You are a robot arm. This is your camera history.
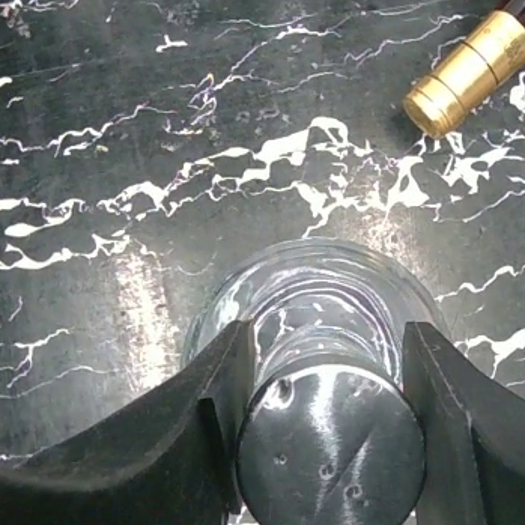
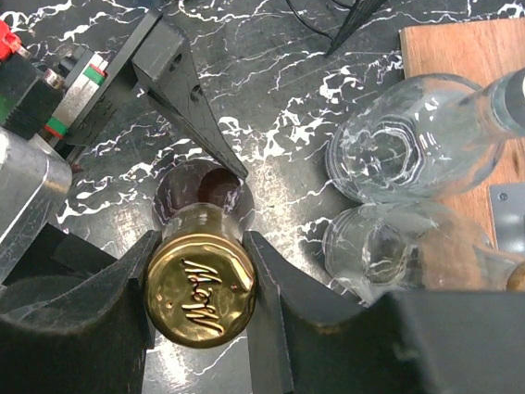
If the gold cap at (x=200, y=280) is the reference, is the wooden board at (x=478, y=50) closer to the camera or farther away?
farther
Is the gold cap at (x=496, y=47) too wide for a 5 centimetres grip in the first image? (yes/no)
No.
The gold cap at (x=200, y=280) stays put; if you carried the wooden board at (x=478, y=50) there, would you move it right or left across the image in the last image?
left
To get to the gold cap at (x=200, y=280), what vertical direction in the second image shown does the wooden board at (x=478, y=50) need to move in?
down
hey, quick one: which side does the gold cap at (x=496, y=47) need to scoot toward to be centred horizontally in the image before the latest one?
left
